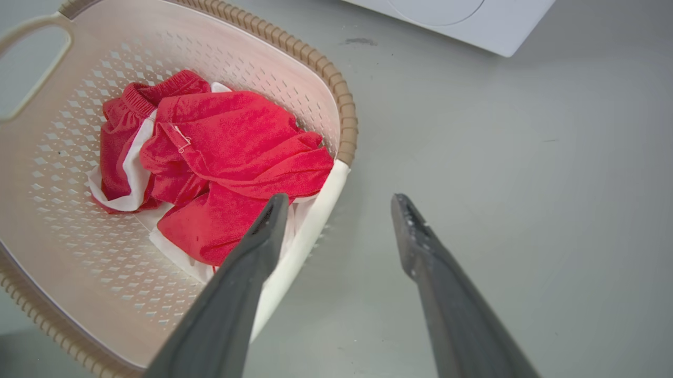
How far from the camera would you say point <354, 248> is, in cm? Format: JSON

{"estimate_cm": 30.5}

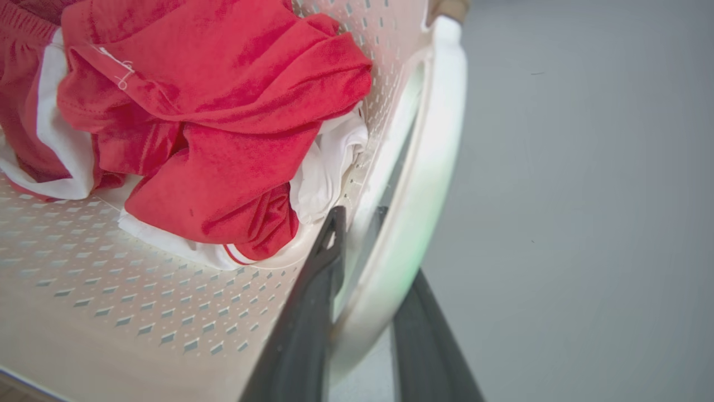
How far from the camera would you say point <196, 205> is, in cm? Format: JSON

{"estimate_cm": 16.1}

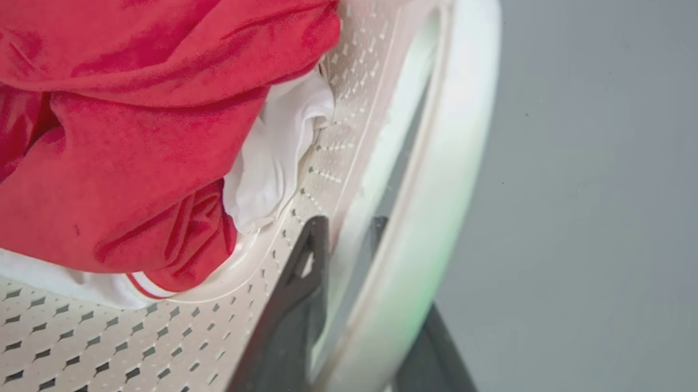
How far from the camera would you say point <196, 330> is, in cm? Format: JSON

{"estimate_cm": 17.6}

